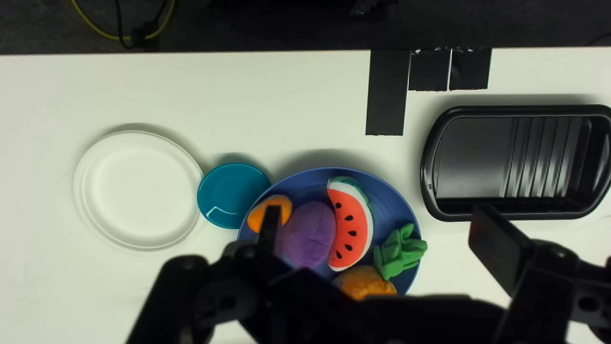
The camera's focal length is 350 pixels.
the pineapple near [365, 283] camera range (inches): 18
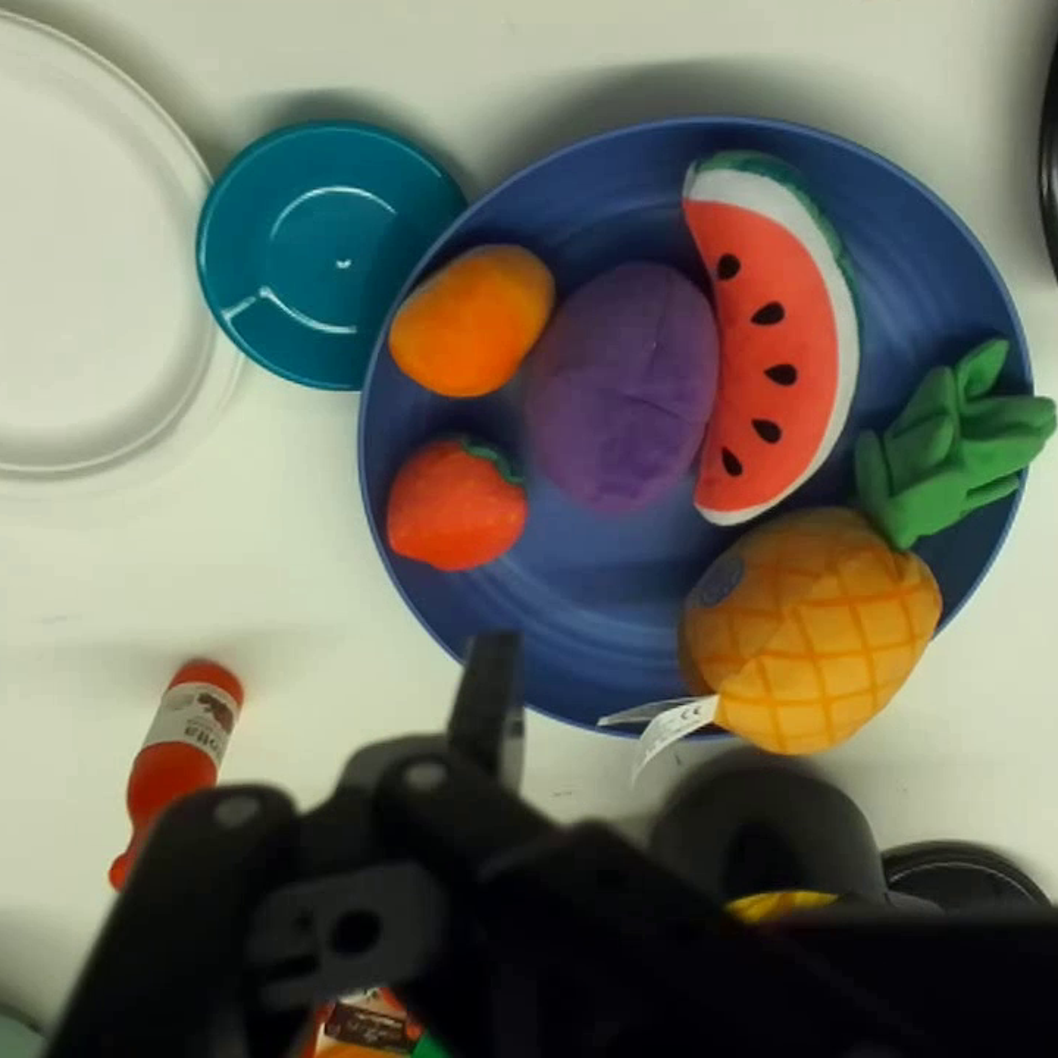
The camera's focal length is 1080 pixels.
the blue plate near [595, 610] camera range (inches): 18
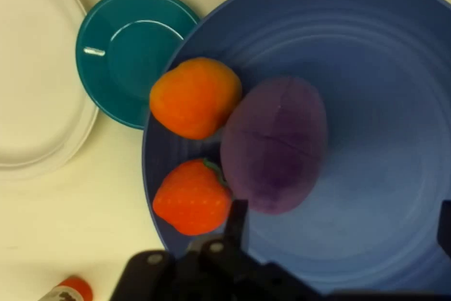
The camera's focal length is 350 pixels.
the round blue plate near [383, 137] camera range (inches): 10
